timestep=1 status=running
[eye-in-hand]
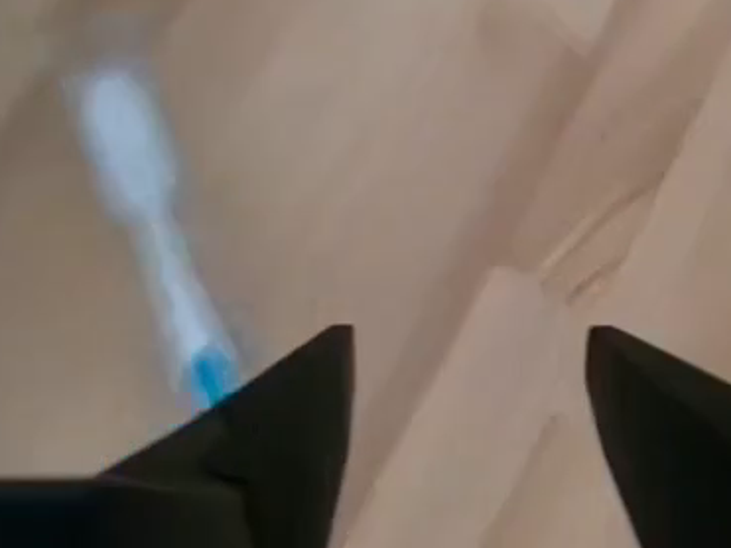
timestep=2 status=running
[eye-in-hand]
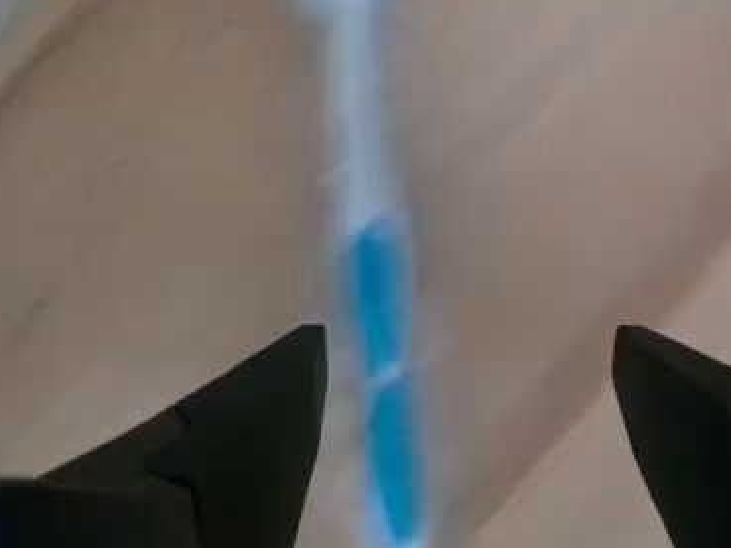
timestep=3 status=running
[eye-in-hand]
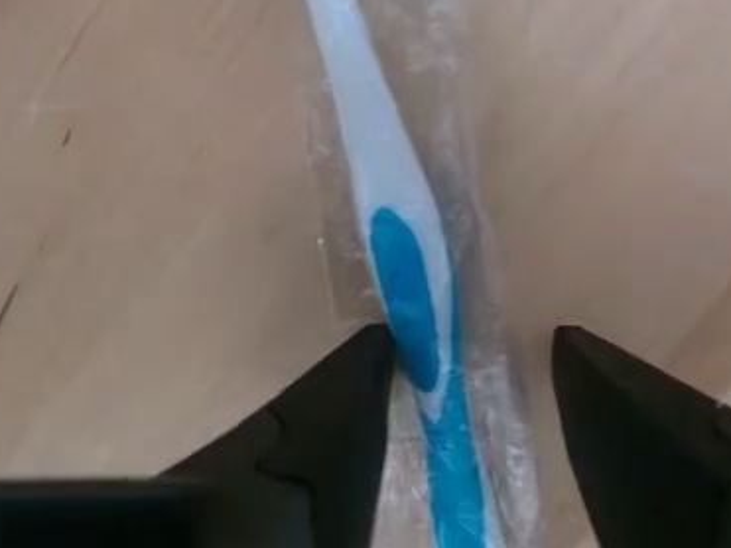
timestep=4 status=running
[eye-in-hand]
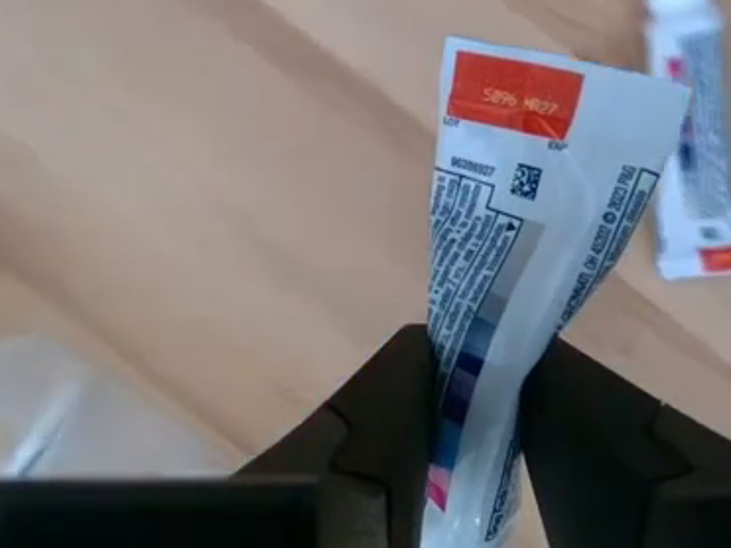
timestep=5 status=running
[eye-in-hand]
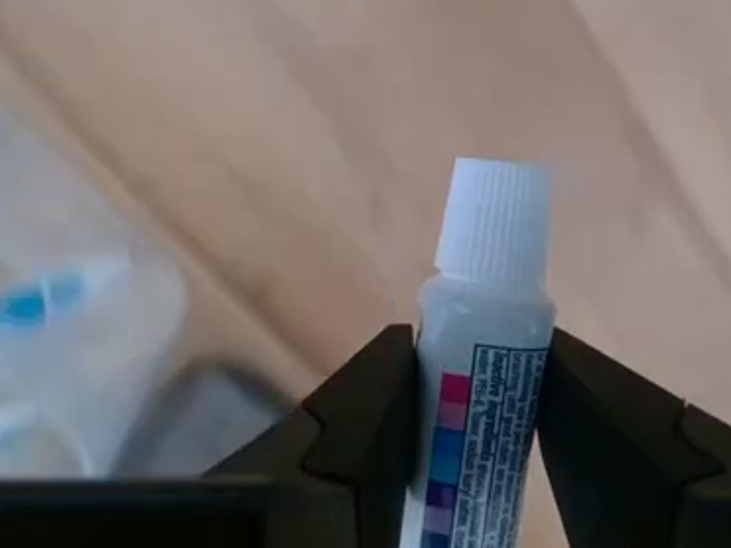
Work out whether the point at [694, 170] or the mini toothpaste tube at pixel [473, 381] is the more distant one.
The point at [694, 170].
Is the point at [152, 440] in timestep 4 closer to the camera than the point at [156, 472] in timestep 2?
No.
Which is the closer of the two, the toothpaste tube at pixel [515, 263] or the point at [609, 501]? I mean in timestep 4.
The point at [609, 501].
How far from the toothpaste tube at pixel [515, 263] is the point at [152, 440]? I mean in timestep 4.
204 mm.
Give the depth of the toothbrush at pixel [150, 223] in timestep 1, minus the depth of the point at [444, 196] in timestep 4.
75 mm.
